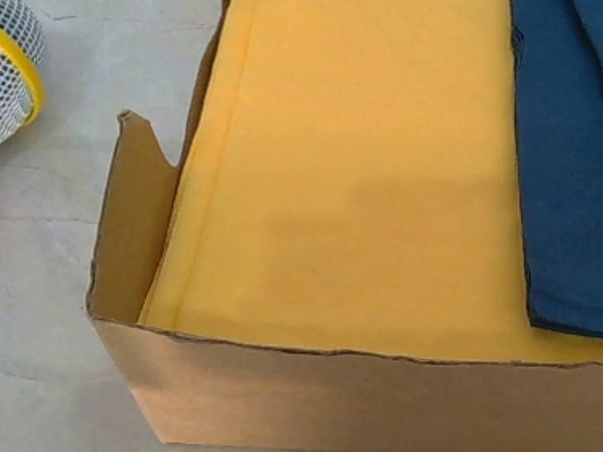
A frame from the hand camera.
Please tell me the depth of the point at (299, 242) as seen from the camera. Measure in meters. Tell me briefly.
The point at (299, 242) has a depth from the camera of 0.150 m.
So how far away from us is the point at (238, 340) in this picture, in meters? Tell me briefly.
From where the picture was taken, the point at (238, 340) is about 0.133 m away.
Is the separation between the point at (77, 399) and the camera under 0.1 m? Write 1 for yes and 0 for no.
0
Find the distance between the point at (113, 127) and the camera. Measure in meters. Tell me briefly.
In this image, the depth of the point at (113, 127) is roughly 0.222 m.
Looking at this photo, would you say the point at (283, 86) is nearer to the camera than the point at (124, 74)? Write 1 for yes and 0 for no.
1
